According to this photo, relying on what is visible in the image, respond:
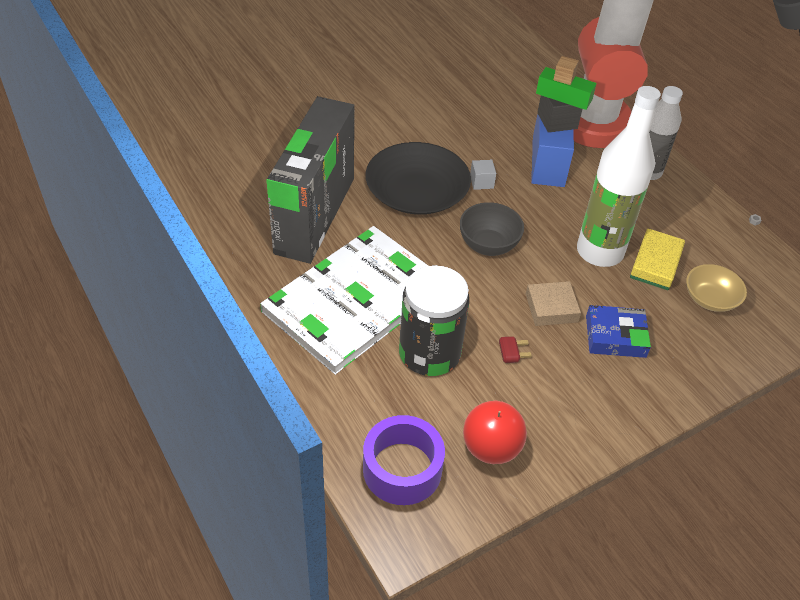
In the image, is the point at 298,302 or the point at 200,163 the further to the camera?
the point at 200,163

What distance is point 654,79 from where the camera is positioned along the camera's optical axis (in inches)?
112.95

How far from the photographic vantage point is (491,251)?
135.6 cm

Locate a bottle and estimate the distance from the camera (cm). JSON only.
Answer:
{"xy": [665, 128], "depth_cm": 144.5}

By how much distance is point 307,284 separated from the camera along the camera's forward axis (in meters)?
1.314

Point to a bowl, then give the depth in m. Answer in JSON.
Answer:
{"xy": [418, 177], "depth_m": 1.502}

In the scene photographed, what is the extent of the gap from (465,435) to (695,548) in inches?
36.33

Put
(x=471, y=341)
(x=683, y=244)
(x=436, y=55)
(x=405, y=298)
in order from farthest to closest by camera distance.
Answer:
(x=436, y=55)
(x=683, y=244)
(x=471, y=341)
(x=405, y=298)

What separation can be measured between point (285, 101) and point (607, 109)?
57.6 cm

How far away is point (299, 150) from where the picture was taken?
1.303 metres

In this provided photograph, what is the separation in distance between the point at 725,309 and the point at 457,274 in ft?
1.402

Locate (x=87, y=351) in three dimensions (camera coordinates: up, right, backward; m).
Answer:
(-0.120, -0.726, -2.070)

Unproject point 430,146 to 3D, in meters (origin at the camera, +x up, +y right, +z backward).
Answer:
(0.260, 0.052, -1.512)

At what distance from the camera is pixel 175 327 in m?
1.003

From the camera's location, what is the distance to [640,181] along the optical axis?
1260mm

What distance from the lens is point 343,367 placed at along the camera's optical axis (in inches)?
48.90

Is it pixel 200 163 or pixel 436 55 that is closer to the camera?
pixel 200 163

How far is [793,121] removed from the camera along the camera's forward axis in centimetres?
275.7

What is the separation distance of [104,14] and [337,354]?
989 millimetres
